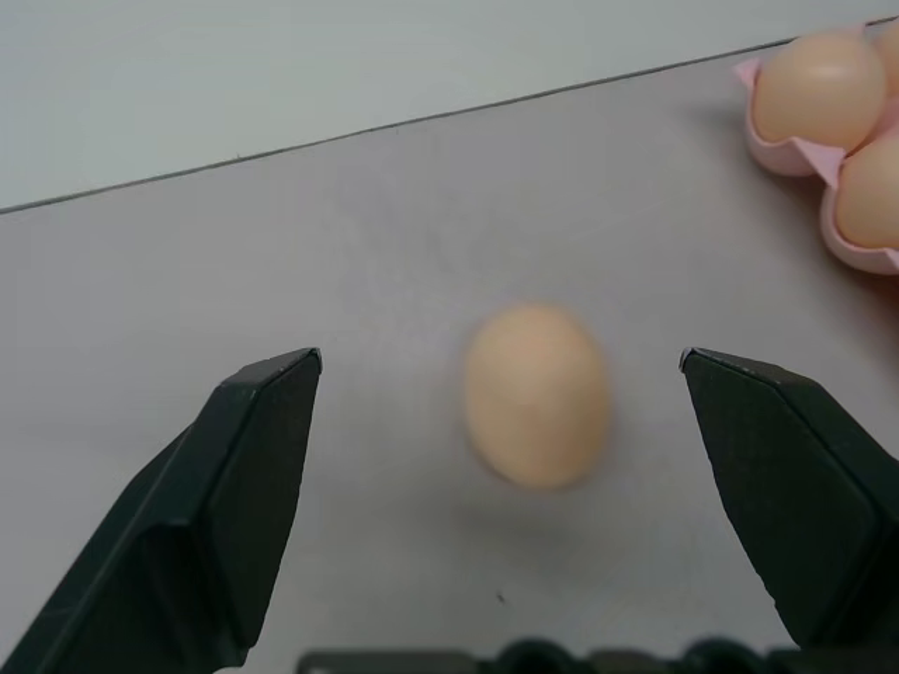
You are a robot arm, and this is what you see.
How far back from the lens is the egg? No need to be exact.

141 mm

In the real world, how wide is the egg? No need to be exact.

42 mm

